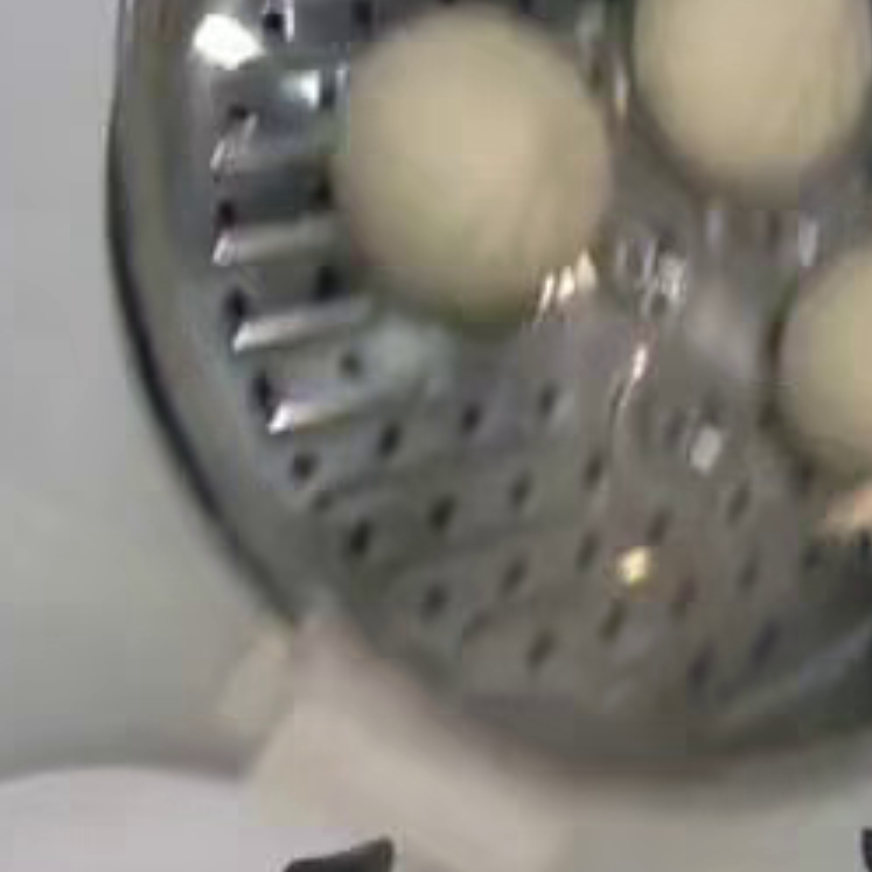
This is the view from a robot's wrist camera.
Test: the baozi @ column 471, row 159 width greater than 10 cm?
No.
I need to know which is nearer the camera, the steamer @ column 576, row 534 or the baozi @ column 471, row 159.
The baozi is closest.
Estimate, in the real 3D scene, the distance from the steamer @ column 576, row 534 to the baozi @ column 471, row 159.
Straight line: 113 mm.
